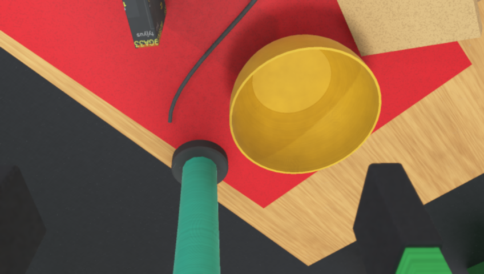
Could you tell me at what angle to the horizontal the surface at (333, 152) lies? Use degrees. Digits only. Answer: 85
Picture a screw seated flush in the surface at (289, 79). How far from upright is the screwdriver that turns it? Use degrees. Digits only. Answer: 0
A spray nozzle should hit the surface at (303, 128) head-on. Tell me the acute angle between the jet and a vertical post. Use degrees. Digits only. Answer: 58
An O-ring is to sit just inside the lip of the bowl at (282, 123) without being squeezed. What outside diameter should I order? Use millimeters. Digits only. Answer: 176
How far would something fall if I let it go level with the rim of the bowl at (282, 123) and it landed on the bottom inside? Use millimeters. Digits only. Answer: 93
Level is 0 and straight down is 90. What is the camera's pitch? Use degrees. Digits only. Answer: 52
